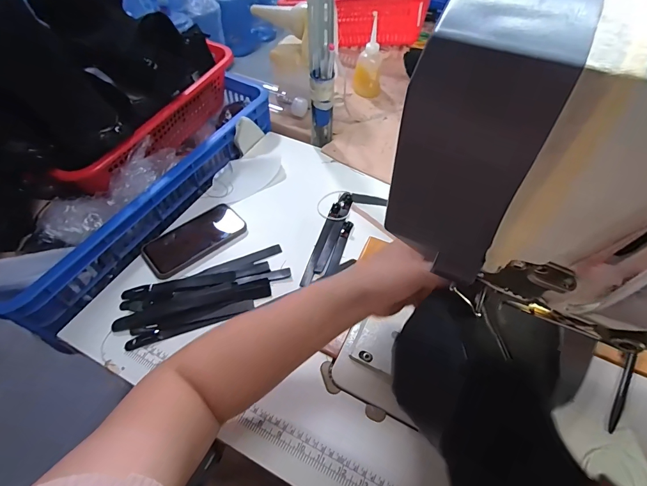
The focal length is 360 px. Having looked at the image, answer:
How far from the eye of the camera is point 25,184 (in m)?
0.510

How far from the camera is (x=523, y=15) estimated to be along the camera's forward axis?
4.32 inches

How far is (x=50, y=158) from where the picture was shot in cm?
52.2

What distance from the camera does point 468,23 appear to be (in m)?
0.112

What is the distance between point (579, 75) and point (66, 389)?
1.472 metres

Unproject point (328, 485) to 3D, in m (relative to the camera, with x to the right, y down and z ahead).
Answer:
(0.005, 0.260, 0.382)

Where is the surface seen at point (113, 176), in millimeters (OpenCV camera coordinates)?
(-339, -108, 576)

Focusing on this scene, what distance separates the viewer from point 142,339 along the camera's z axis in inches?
18.75

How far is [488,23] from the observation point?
0.363 feet

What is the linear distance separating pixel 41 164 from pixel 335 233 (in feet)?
1.466

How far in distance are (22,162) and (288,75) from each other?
50.3 cm

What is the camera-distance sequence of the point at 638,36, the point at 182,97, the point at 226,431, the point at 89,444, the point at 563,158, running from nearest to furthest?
the point at 638,36 → the point at 563,158 → the point at 89,444 → the point at 226,431 → the point at 182,97

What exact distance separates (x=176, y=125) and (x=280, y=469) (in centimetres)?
59.8

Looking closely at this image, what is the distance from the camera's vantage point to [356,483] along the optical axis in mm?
384

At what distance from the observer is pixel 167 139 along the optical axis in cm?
67.3

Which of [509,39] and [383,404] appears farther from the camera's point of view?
[383,404]

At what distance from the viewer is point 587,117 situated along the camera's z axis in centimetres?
10.9

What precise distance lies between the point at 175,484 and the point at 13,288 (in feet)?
1.198

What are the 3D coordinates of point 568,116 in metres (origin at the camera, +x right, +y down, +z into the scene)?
(0.076, -0.040, 0.112)

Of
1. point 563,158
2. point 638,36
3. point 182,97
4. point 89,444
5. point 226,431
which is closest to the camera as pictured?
point 638,36

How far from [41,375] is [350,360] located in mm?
1190

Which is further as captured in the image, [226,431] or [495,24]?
[226,431]

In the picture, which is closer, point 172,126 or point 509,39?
point 509,39
